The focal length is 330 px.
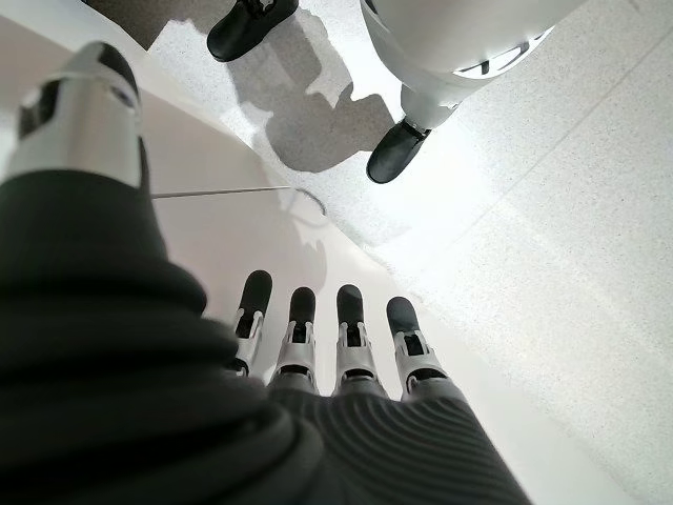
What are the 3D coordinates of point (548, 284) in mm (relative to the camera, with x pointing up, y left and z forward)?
(-97, -434, 628)

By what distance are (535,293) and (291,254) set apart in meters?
0.565

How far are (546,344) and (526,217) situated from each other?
245 mm

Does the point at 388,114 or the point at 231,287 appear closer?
the point at 231,287

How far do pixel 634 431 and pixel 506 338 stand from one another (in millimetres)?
274

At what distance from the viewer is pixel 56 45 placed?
254mm

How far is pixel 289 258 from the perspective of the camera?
0.271 m

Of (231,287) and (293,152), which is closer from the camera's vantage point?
(231,287)

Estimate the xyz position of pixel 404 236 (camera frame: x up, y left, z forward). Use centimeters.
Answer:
(-0.7, -17.3, 63.3)

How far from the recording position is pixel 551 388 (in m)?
0.634

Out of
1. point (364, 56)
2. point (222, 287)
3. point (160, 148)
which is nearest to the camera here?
point (222, 287)

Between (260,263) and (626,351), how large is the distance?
767mm

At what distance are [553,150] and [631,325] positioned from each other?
0.357m

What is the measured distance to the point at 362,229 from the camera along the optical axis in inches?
25.03

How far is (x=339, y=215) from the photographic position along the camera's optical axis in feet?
2.082

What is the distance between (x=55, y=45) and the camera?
9.90 inches

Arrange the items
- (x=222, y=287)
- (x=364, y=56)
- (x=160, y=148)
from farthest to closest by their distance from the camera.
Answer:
(x=364, y=56) → (x=160, y=148) → (x=222, y=287)

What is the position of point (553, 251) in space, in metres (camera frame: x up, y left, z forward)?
(-0.036, -0.438, 0.620)

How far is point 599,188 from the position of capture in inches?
23.59

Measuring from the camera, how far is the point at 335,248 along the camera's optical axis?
1.383 feet

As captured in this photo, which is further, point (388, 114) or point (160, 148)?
point (388, 114)

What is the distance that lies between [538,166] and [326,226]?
0.407m

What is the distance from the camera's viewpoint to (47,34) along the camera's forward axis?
26.1 centimetres
